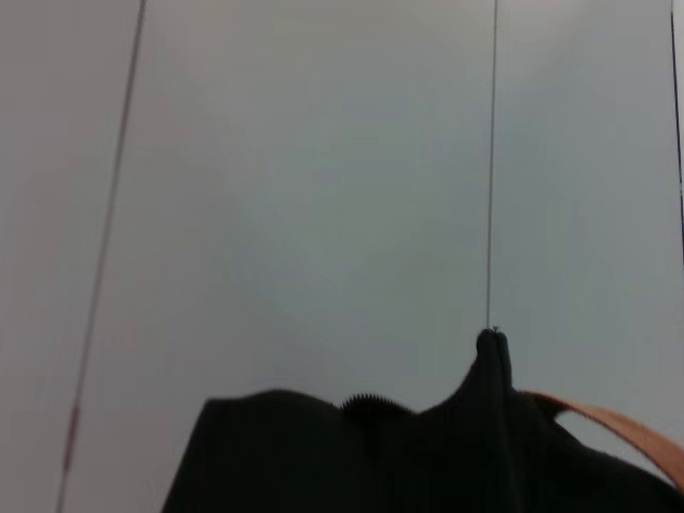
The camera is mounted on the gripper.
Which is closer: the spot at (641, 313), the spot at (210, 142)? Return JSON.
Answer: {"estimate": "spot at (210, 142)"}
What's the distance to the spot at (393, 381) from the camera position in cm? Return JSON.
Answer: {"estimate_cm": 62.9}
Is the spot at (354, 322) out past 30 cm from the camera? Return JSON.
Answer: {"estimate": true}
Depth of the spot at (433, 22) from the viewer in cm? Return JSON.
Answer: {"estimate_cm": 71.2}
